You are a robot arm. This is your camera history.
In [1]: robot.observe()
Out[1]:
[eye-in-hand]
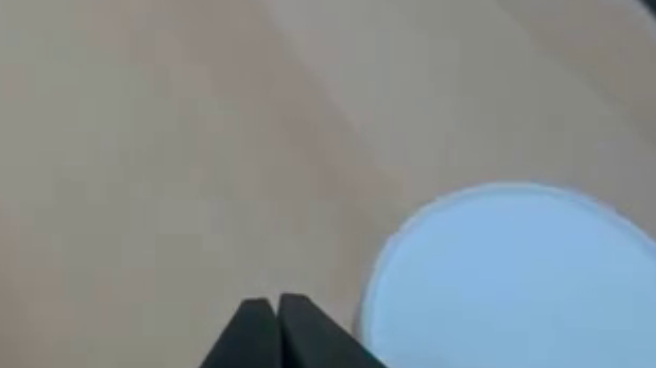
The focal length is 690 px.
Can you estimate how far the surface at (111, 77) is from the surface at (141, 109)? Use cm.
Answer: 1.3cm
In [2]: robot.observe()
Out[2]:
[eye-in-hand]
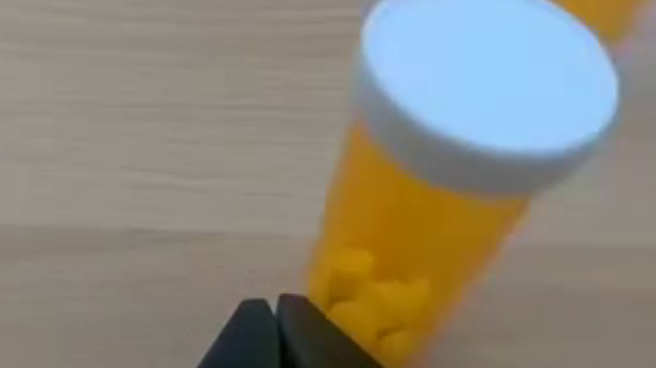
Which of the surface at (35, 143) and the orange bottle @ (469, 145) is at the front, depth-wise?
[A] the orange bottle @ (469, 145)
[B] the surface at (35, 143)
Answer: A
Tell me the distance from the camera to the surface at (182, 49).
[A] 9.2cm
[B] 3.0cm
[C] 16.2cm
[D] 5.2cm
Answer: C
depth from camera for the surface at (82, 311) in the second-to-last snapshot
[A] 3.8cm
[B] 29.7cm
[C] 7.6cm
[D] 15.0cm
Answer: D
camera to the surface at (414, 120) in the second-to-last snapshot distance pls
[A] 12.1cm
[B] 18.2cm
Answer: B
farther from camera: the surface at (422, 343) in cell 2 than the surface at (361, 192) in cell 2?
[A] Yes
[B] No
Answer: A
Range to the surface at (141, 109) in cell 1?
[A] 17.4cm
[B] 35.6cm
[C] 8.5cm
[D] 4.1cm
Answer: A
